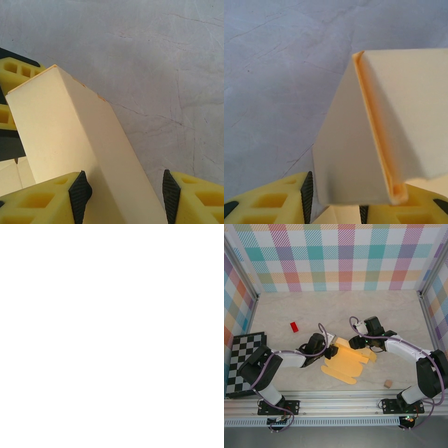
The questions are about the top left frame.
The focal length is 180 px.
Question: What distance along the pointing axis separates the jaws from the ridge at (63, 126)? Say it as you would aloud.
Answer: Twenty-seven millimetres

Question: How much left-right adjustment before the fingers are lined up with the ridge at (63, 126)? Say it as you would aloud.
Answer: Thirty-six millimetres to the left

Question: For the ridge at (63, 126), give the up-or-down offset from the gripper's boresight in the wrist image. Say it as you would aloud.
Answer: Seventeen millimetres up

